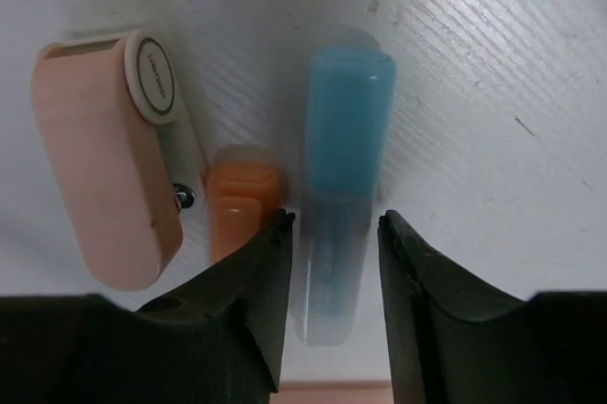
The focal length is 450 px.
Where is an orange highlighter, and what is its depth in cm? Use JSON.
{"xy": [244, 191], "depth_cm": 13.9}
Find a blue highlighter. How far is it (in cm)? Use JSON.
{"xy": [353, 78], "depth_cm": 12.3}
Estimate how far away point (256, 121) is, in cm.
13.9
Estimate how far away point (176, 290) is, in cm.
8.3
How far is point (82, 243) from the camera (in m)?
0.118
